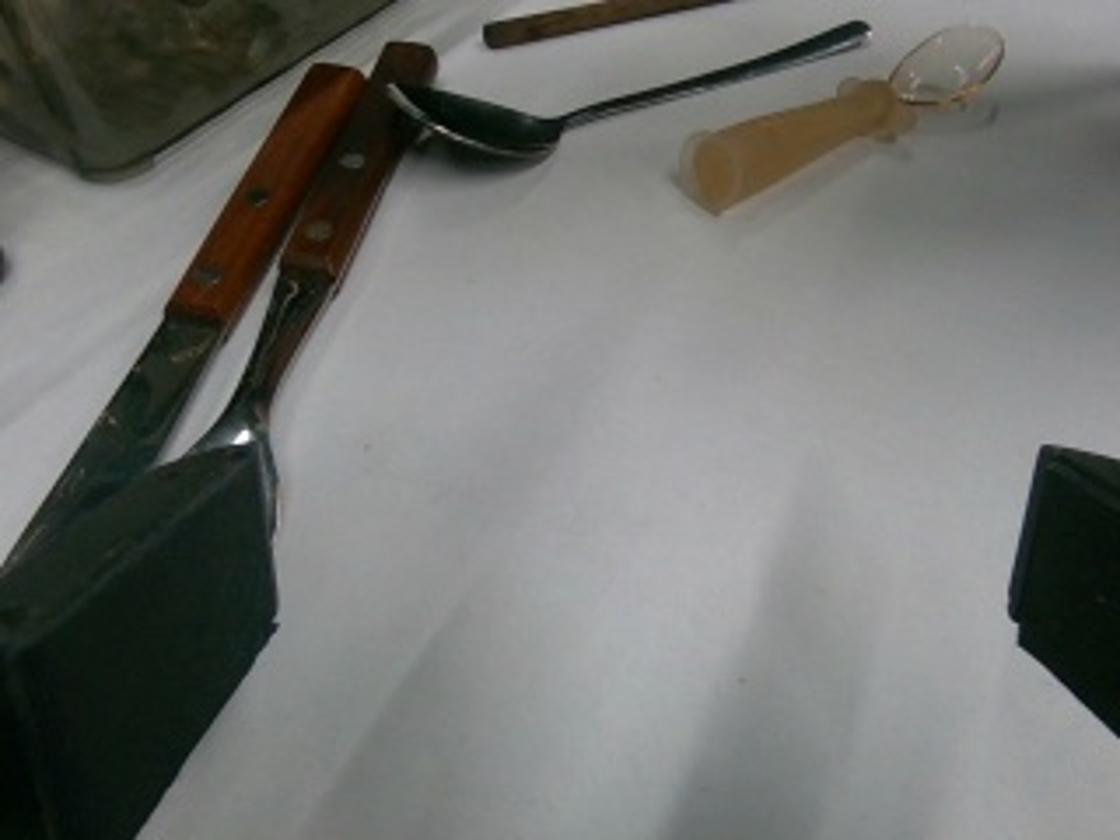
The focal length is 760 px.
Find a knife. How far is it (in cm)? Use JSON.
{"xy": [124, 446], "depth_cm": 13.9}
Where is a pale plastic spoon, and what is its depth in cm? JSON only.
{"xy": [740, 159], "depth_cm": 19.4}
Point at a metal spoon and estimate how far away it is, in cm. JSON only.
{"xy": [484, 127], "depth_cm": 19.9}
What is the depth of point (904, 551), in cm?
14.7
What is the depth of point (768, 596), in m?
0.14
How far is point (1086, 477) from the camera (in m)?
0.07
